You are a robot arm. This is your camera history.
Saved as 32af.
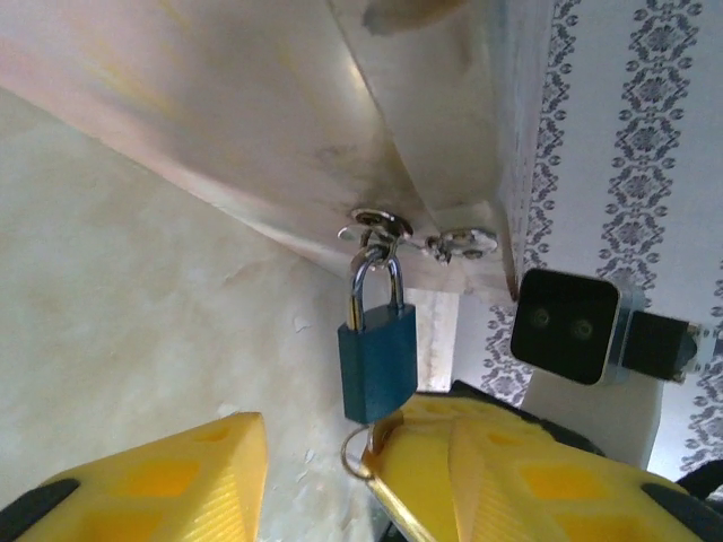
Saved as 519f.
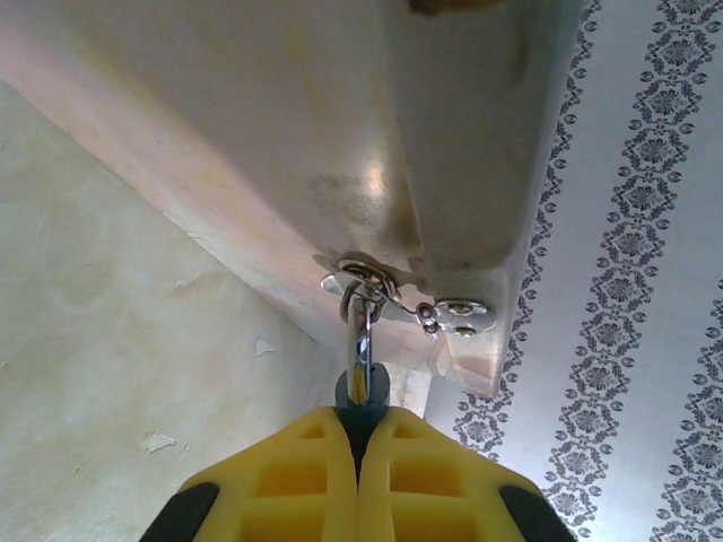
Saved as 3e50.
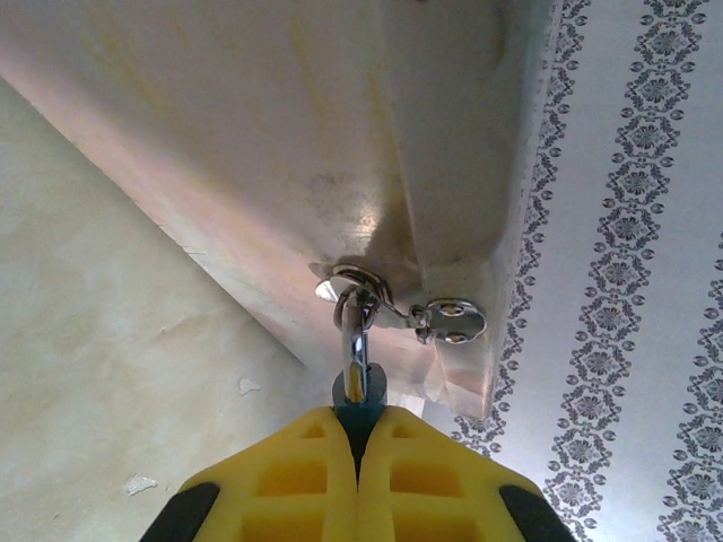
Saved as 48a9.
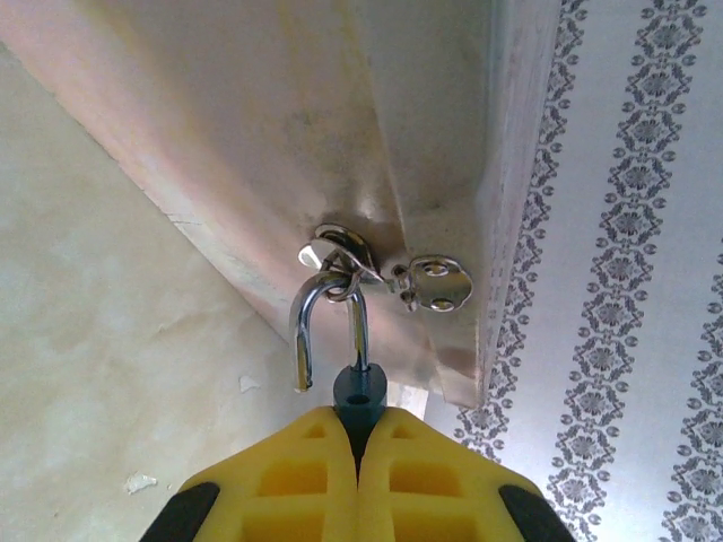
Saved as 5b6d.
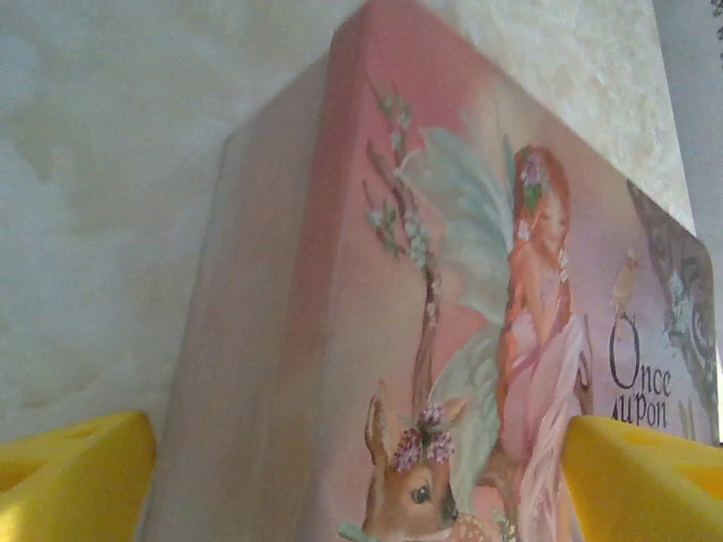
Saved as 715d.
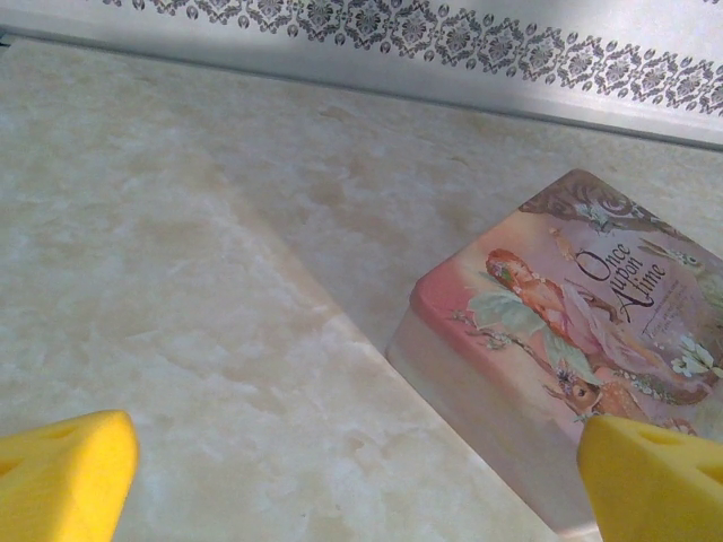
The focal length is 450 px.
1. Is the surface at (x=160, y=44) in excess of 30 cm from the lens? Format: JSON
{"result": true}
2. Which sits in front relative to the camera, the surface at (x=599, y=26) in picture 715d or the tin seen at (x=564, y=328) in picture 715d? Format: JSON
{"result": "tin seen at (x=564, y=328) in picture 715d"}
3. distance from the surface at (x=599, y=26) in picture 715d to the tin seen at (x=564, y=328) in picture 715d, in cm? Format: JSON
{"result_cm": 49.3}
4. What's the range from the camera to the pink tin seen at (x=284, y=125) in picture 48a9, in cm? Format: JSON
{"result_cm": 6.9}
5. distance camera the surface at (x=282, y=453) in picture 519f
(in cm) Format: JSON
{"result_cm": 7.3}
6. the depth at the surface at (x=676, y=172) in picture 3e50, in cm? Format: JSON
{"result_cm": 55.5}
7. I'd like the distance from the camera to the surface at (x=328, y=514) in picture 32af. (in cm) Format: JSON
{"result_cm": 24.9}
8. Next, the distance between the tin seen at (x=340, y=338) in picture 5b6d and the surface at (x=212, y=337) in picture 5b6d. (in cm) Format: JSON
{"result_cm": 5.7}
